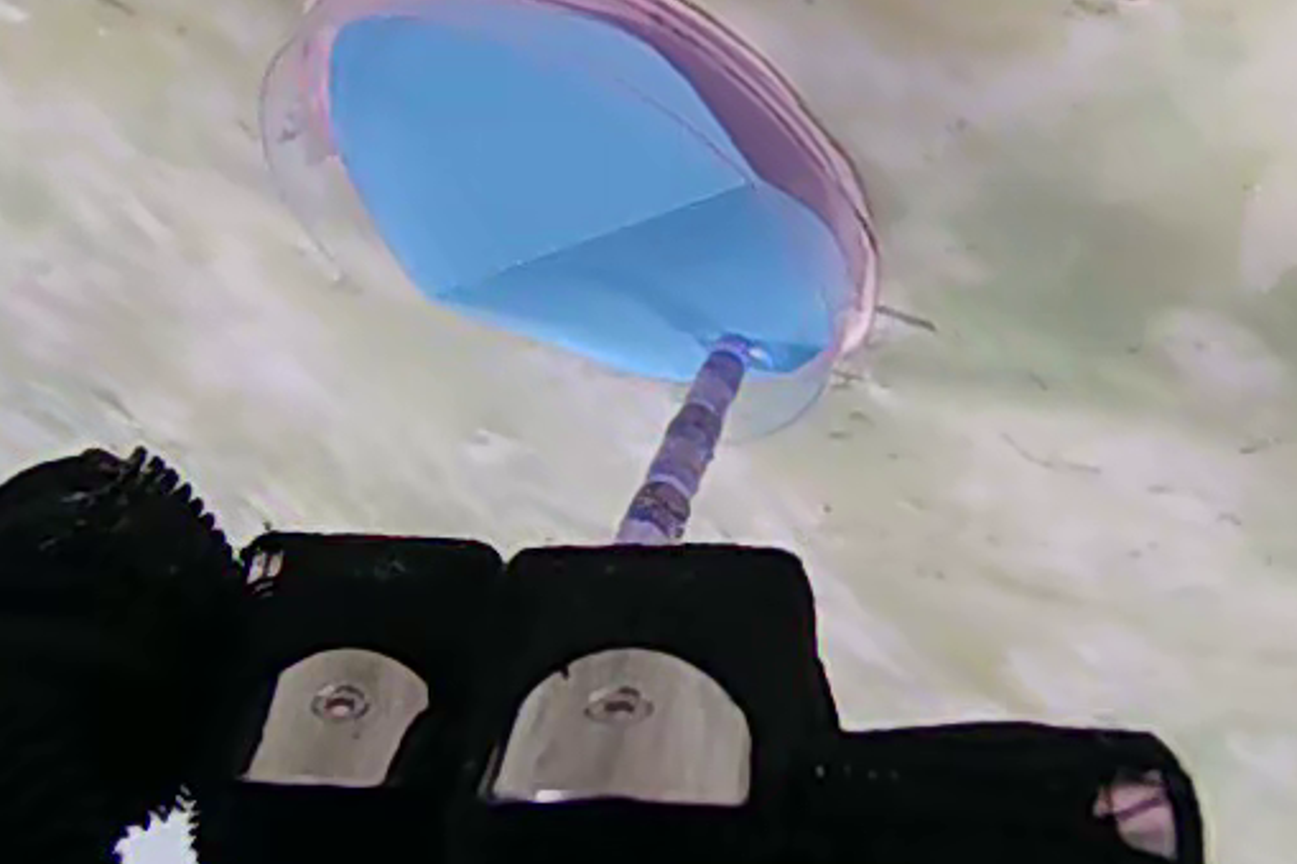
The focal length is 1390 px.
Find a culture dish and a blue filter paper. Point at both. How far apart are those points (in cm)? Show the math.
Culture dish: at (811, 179), depth ≈ 17.7 cm
Blue filter paper: at (569, 192), depth ≈ 19.8 cm
Gap in the image plane ≈ 3.2 cm
Depth gap = 19.8 − 17.7 = 2.1 cm
Distance = √(gap in the image plane² + depth gap²) = √(3.2² + 2.1²) = 3.8 cm
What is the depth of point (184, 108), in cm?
22.6
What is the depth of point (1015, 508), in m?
0.23
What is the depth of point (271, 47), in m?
0.20
